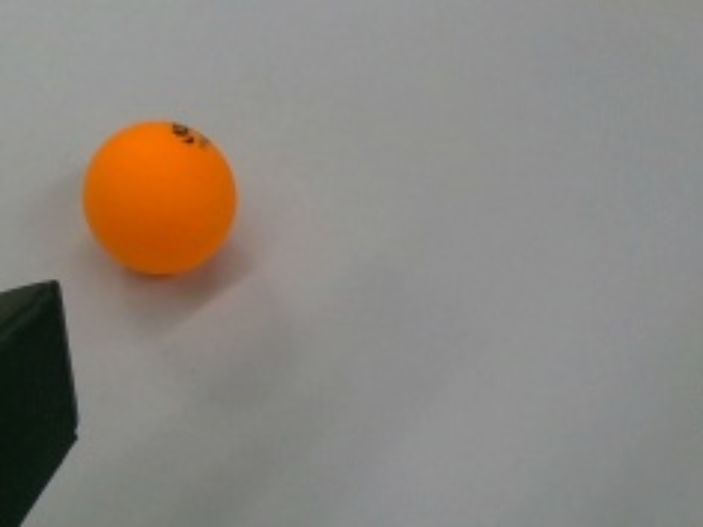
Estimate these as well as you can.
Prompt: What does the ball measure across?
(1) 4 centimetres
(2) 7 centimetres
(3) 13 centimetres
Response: 1

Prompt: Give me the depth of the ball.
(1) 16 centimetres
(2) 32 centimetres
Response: 1

